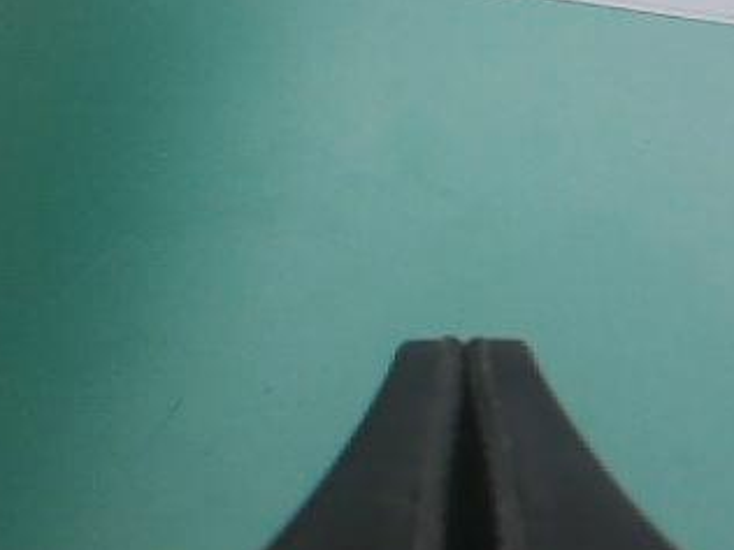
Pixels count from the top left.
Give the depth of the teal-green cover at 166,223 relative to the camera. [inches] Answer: 21.7 inches.
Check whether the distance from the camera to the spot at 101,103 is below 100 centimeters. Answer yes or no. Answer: Yes.
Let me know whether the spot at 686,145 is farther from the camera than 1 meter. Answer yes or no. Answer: No.
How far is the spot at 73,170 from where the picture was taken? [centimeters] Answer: 57.5 centimeters.
